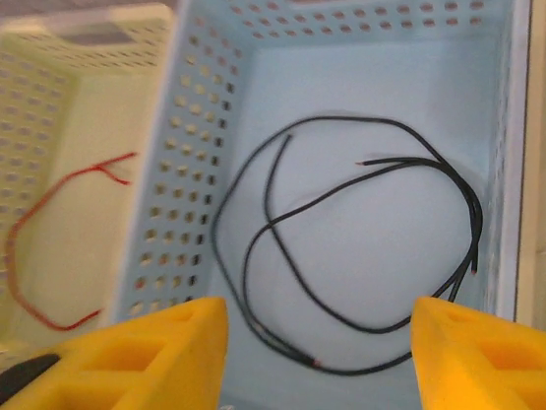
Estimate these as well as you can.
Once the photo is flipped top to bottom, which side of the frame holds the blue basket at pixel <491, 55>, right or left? right
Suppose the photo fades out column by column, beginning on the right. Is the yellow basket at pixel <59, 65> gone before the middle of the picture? no
